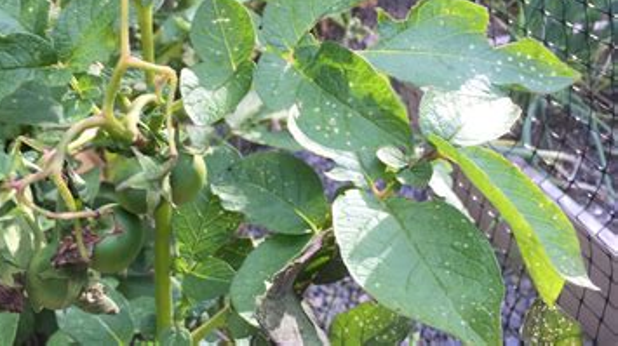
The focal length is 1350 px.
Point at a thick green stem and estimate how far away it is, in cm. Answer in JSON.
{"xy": [162, 266], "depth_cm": 48.5}
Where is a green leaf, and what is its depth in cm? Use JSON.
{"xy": [462, 51], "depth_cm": 44.3}
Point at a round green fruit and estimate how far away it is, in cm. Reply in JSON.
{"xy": [119, 242], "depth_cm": 43.2}
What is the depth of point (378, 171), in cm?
46.0
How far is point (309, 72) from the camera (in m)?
0.432
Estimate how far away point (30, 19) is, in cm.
46.7
